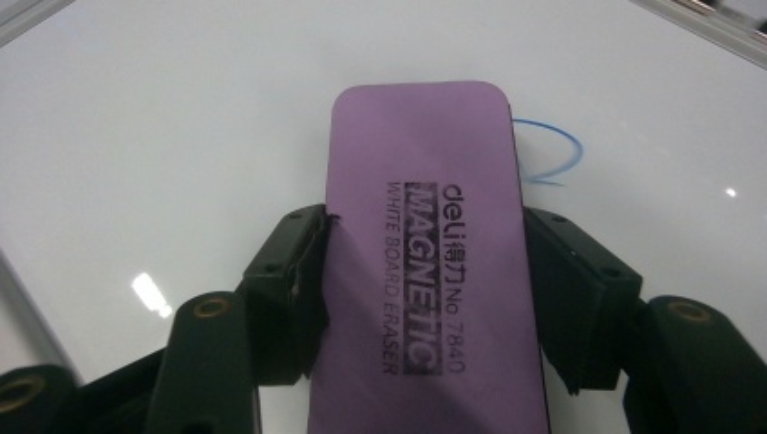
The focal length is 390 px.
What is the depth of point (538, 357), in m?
0.076
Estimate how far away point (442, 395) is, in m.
0.074
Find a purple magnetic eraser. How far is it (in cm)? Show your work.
Pixel: (427, 367)
Endpoints: (326, 257), (525, 257)
Apparent span = 525 - 326 = 199 px
Real span ≈ 4.2 cm
Distance = focal length * real span / apparent span = 390 * 4.2 / 199 = 8.2 cm
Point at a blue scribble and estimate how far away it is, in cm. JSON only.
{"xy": [539, 178], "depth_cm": 13.1}
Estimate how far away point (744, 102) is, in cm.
13.5
